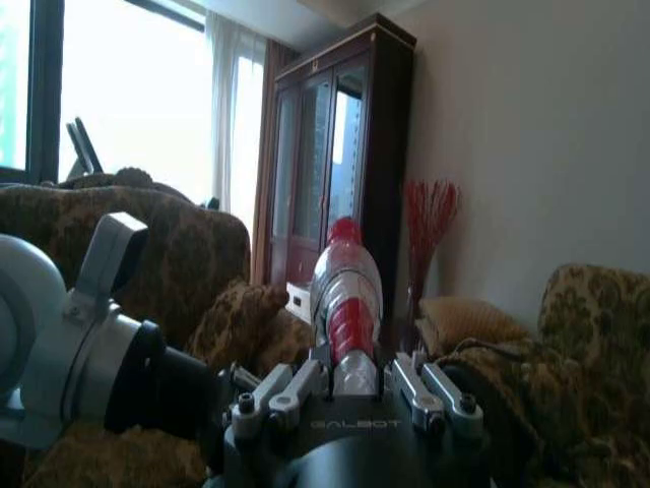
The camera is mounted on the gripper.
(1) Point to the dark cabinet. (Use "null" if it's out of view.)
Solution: (330,163)
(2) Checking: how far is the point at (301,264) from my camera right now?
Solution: approx. 3.04 meters
